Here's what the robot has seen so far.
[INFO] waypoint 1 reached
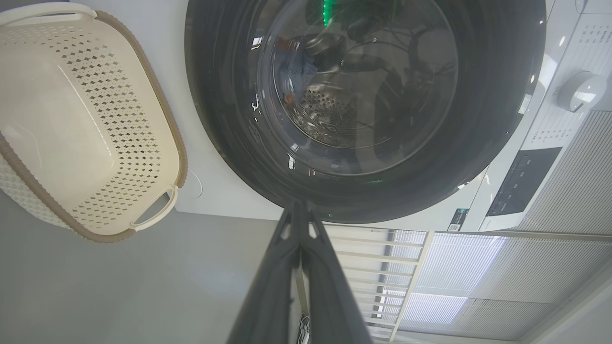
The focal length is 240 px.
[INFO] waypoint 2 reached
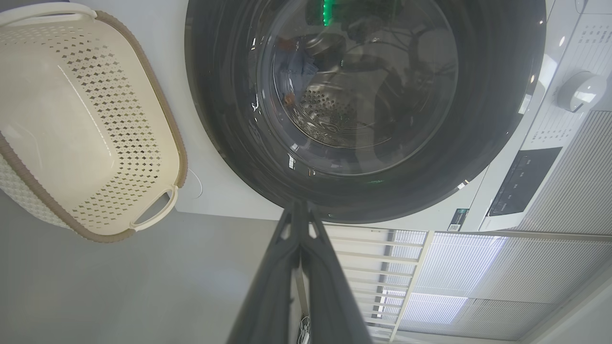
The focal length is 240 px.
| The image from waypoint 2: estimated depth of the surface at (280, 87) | 373 mm |
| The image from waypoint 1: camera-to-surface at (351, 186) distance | 409 mm |
